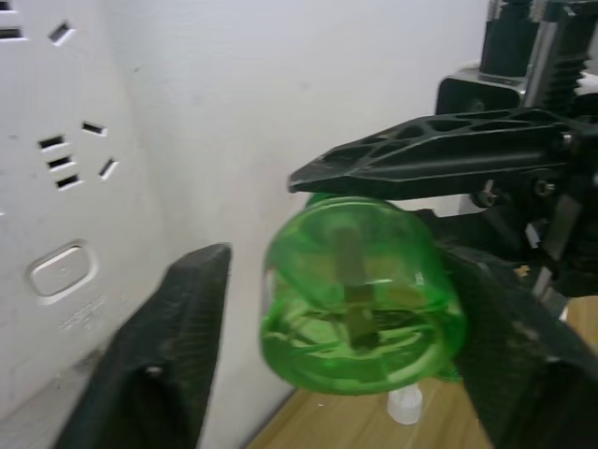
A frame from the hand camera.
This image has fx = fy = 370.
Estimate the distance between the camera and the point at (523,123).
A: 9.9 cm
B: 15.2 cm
A
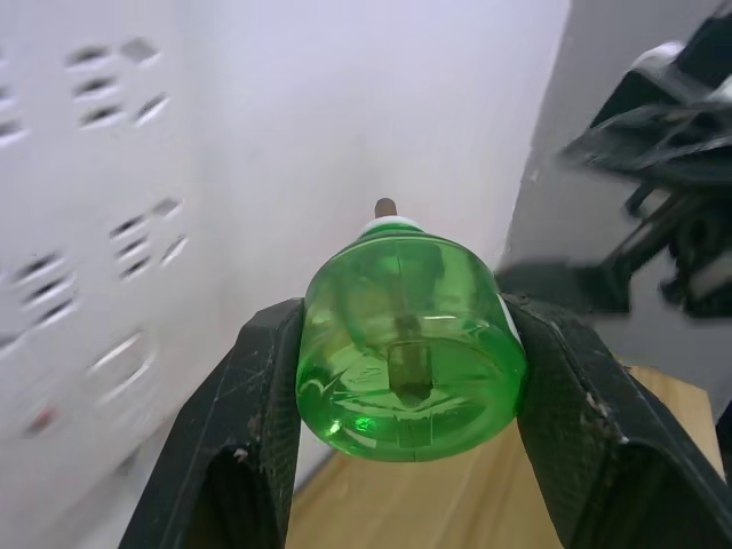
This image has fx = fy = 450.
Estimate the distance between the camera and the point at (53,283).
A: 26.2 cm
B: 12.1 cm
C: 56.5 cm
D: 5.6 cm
B
